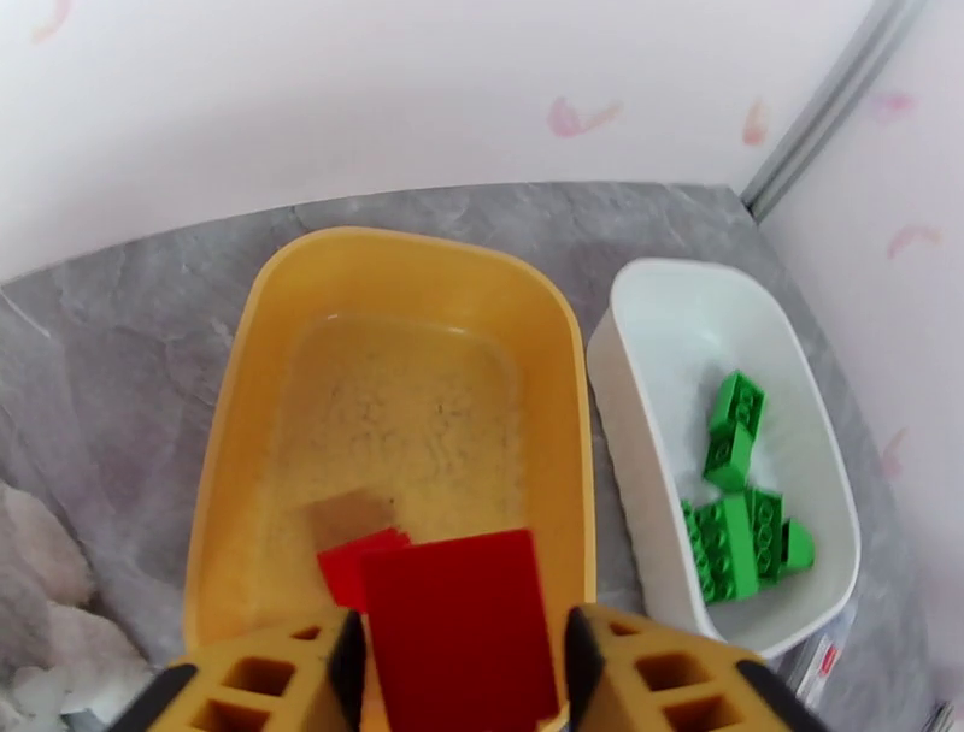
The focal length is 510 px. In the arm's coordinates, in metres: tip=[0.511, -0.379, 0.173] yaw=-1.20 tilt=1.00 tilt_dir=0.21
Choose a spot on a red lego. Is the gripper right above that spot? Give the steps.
Red lego: at (457, 626)
Spot straight below the gripper: (479, 626)
Gap right in the picture ≈ -0.009 m
Gap up in the picture ≈ 0.000 m
Picture right, in the arm's axes = (cos(yaw), sin(yaw)) = (cos(-1.20), sin(-1.20)) = (0.362, -0.932)
Picture up, in the arm's axes = (-sin(yaw), cos(yaw)) = (0.932, 0.362)
Move = gap right * picture right + gap up * picture up = -0.009 * (0.362, -0.932) + 0.000 * (0.932, 0.362) = (-0.003, 0.008) m
Target = tip + move = (0.511, -0.379) + (-0.003, 0.008) = (0.508, -0.371) m
Distance to move = sqrt((-0.003)^2 + 0.008^2) = 0.009 m
Lined up (within 0.02 m)? 0.009 < 0.02, so yes
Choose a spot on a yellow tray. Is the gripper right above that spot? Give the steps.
Yellow tray: at (242, 361)
Spot straight below the gripper: (479, 626)
Gap right in the picture ≈ -0.079 m
Gap up in the picture ≈ 0.106 m
Picture right, in the arm's axes = (cos(yaw), sin(yaw)) = (cos(-1.20), sin(-1.20)) = (0.362, -0.932)
Picture up, in the arm's axes = (-sin(yaw), cos(yaw)) = (0.932, 0.362)
Move = gap right * picture right + gap up * picture up = -0.079 * (0.362, -0.932) + 0.106 * (0.932, 0.362) = (0.070, 0.112) m
Target = tip + move = (0.511, -0.379) + (0.070, 0.112) = (0.581, -0.267) m
Distance to move = sqrt(0.070^2 + 0.112^2) = 0.132 m
Lined up (within 0.02 m)? 0.132 >= 0.02, so no
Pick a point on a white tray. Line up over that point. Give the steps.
White tray: at (650, 302)
Spot straight below the gripper: (479, 626)
Gap right in the picture ≈ 0.155 m
Gap up in the picture ≈ 0.199 m
Picture right, in the arm's axes = (cos(yaw), sin(yaw)) = (cos(-1.20), sin(-1.20)) = (0.362, -0.932)
Picture up, in the arm's axes = (-sin(yaw), cos(yaw)) = (0.932, 0.362)
Move = gap right * picture right + gap up * picture up = 0.155 * (0.362, -0.932) + 0.199 * (0.932, 0.362) = (0.242, -0.072) m
Target = tip + move = (0.511, -0.379) + (0.242, -0.072) = (0.753, -0.451) m
Distance to move = sqrt(0.242^2 + (-0.072)^2) = 0.252 m
Lined up before the move (within 0.02 m)? 0.252 >= 0.02, so no
